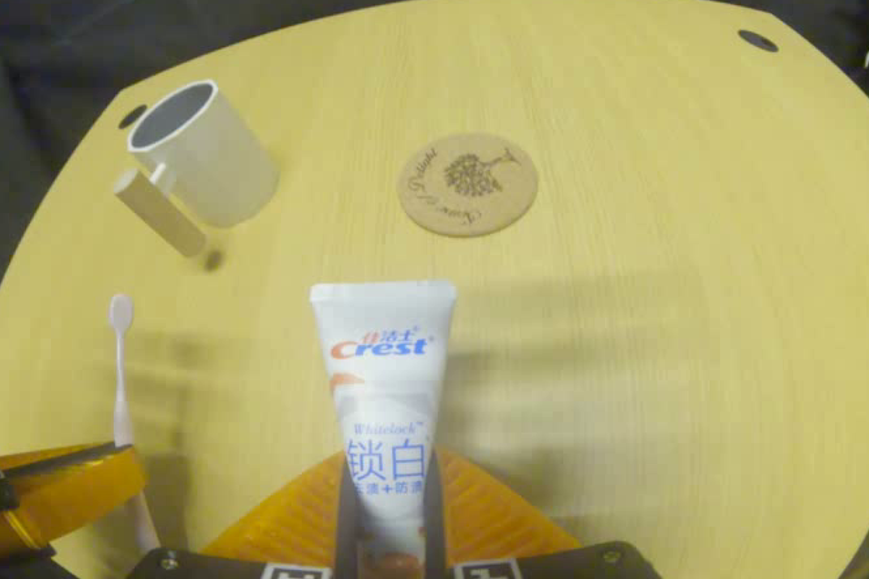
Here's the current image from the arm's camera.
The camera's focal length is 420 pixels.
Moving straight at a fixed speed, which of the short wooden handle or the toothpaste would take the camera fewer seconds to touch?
the toothpaste
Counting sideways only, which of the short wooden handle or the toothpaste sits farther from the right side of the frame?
the short wooden handle
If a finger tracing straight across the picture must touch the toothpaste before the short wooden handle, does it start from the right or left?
right
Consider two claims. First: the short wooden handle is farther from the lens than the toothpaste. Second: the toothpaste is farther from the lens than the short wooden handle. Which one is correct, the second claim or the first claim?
the first claim
